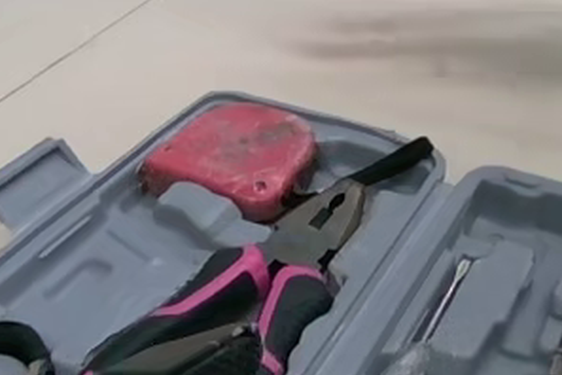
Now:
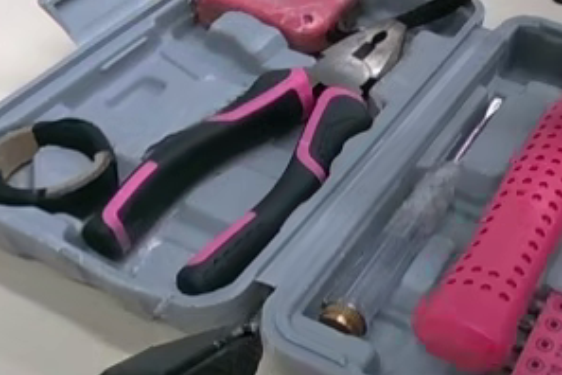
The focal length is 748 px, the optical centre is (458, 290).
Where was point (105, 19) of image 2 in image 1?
[44, 202]
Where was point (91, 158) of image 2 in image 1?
[26, 366]
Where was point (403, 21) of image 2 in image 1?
[362, 181]
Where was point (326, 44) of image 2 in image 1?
[282, 211]
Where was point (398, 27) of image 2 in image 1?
[356, 188]
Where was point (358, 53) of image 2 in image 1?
[315, 222]
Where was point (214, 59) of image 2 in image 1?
[164, 235]
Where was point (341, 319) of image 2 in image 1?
out of view
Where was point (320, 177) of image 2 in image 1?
[278, 374]
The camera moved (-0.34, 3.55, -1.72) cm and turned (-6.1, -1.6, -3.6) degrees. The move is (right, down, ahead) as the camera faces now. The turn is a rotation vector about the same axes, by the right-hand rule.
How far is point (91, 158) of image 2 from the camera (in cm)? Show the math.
In image 1: (26, 366)
Lens distortion: small
Corrected for the turn = (26, 366) rotated by (6.1, 1.6, 3.6) degrees = (53, 260)
Disparity in y = 260 - 158 = 102 px
Pixels from centre = 260 - 290 = -30 px
Depth = (focal length * move down - pixels from centre * move ahead) / disparity = (748 * 3.55 - (-30) * (-1.72)) / 102 = (2655.4 - 51.6) / 102 = 2603.8 / 102 = 25.5 cm
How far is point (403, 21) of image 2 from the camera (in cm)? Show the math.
In image 1: (362, 181)
Lens distortion: small
Corrected for the turn = (362, 181) rotated by (6.1, 1.6, 3.6) degrees = (391, 93)
Disparity in y = 93 - 21 = 72 px
Pixels from centre = 93 - 290 = -197 px
Depth = (focal length * move down - pixels from centre * move ahead) / disparity = (748 * 3.55 - (-197) * (-1.72)) / 72 = (2655.4 - 338.84) / 72 = 2316.56 / 72 = 32.2 cm
